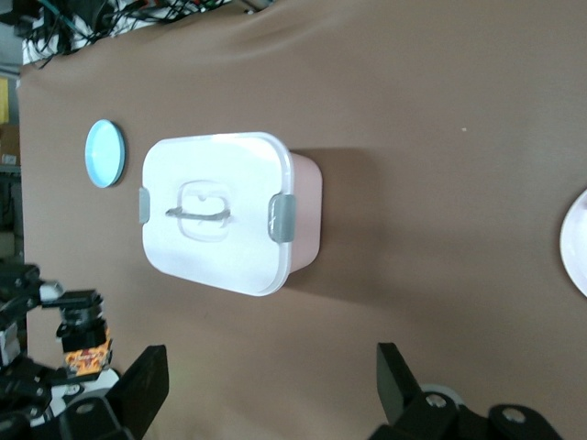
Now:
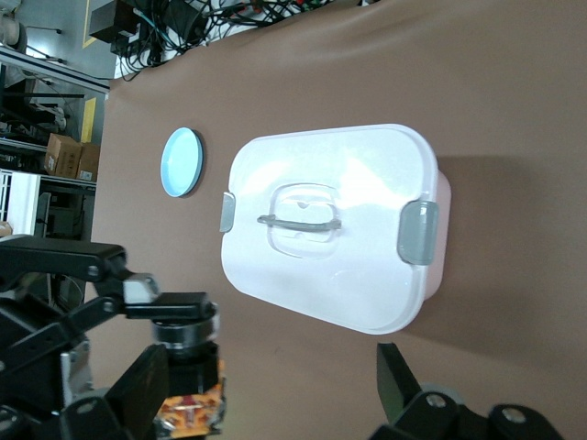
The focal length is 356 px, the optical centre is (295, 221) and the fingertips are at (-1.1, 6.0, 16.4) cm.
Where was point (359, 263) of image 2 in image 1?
[245, 243]
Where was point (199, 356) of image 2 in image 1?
[91, 327]
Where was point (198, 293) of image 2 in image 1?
[90, 289]
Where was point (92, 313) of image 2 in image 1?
[19, 307]
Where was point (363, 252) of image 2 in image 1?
[247, 234]
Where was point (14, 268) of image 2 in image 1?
out of view
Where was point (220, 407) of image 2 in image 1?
[107, 355]
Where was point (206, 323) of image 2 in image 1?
[96, 307]
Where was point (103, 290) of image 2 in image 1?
[26, 293]
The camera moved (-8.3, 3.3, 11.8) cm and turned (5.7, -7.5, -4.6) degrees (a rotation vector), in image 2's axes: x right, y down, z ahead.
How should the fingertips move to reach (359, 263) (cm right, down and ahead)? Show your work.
Same point in image 1: (245, 243)
Lens distortion: small
Without the rotation = (245, 243) rotated by (-5.7, 7.5, 4.6) degrees = (289, 276)
Shift in x = 289 - 359 = -70 px
Pixels from centre = 289 - 295 = -6 px
Depth = (focal length * move right - pixels from centre * move ahead) / shift = (356 * (-8.3) - (-6) * 11.8) / (-70) = (-2954.8 - (-70.8)) / (-70) = -2884 / (-70) = 41.2 cm
Right of the camera = (x - centre x) * depth / focal length = (359 - 295) * 41.2 / 356 = 7.4 cm
Down from the camera = (y - centre y) * depth / focal length = (263 - 221) * 41.2 / 356 = 4.9 cm
From the fingertips = (right, down, depth) - fingertips = (7.4, 4.9, 41.2) - (-1.1, 6.0, 16.4) = (8.5, -1.1, 24.8) cm
Would closing now pinch that exact spot? no
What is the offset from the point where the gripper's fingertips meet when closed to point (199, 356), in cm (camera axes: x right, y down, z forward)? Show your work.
Same point in image 1: (91, 327)
Lens distortion: small
Without the rotation = (91, 327) rotated by (-5.7, 7.5, 4.6) degrees = (135, 344)
Shift in x = 135 - 199 = -64 px
Pixels from centre = 135 - 295 = -160 px
Depth = (focal length * move right - pixels from centre * move ahead) / shift = (356 * (-8.3) - (-160) * 11.8) / (-64) = (-2954.8 - (-1888)) / (-64) = -1066.8 / (-64) = 16.7 cm
Right of the camera = (x - centre x) * depth / focal length = (199 - 295) * 16.7 / 356 = -4.5 cm
Down from the camera = (y - centre y) * depth / focal length = (356 - 221) * 16.7 / 356 = 6.3 cm
From the fingertips = (right, down, depth) - fingertips = (-4.5, 6.3, 16.7) - (-1.1, 6.0, 16.4) = (-3.4, 0.3, 0.3) cm
Would closing now pinch that exact spot? maybe
